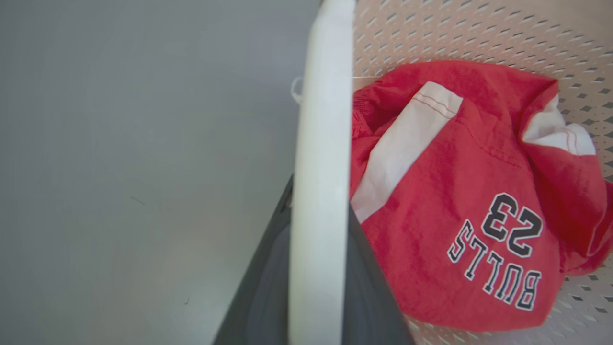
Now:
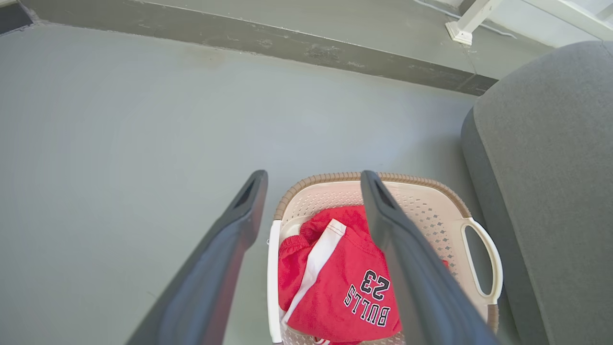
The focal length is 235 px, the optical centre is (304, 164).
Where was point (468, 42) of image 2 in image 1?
out of view
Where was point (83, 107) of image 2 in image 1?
out of view
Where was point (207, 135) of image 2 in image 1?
out of view
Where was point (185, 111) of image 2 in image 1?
out of view
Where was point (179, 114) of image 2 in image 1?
out of view
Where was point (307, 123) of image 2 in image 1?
out of view
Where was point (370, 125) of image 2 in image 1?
out of view
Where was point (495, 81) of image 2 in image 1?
out of view
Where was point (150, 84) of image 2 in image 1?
out of view
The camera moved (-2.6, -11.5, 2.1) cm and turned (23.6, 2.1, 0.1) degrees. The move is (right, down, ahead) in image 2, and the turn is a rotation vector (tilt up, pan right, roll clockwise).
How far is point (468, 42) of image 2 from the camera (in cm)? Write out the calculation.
Match in image 1: out of view, so can't triangulate
Depth by eye ~ 64.8 cm
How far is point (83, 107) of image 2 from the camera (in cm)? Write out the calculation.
Match in image 1: out of view, so can't triangulate
Depth by eye ~ 37.2 cm
